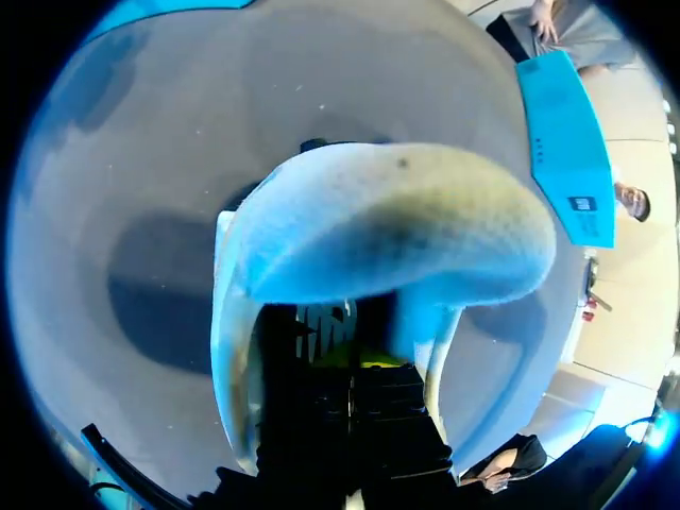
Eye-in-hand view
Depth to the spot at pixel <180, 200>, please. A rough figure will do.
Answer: 4 in.
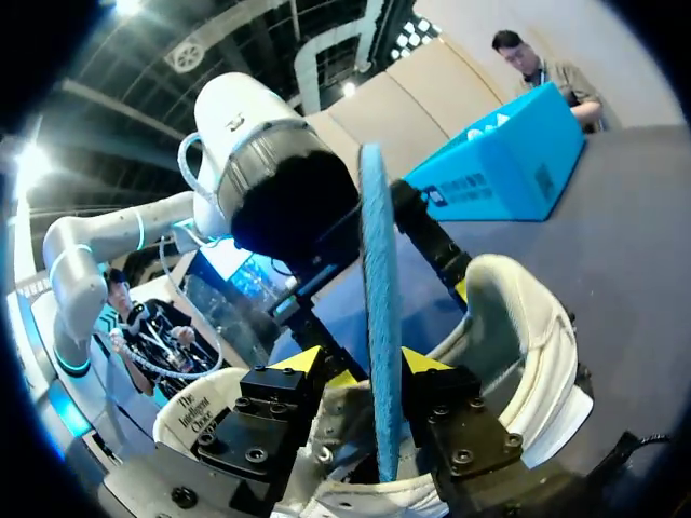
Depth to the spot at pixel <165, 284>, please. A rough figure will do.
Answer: 86 in.
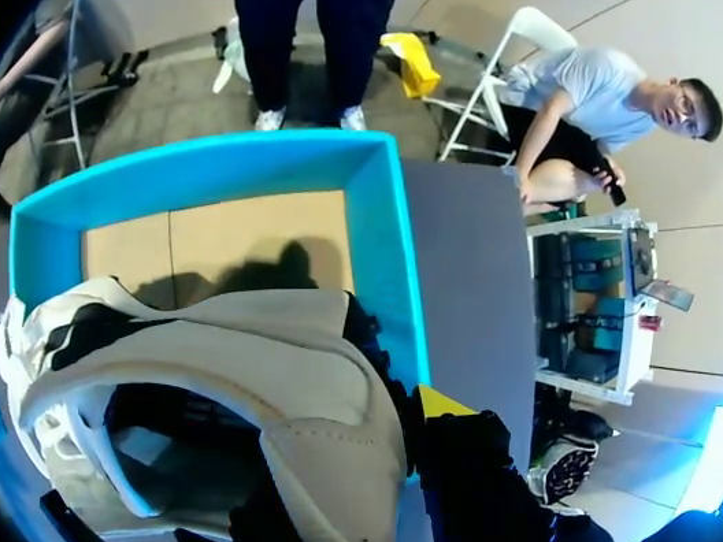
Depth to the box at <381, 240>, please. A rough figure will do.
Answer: 10 in.
